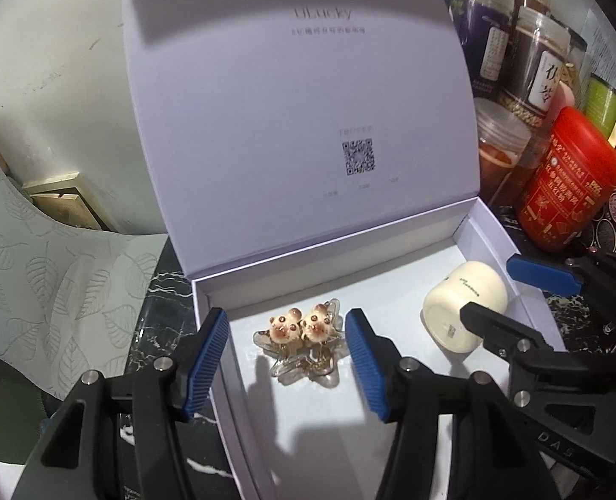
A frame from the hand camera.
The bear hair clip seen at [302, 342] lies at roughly 0.14 metres from the camera.
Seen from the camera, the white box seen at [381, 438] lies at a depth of 0.14 metres.
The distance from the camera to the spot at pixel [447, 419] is 0.14 metres.
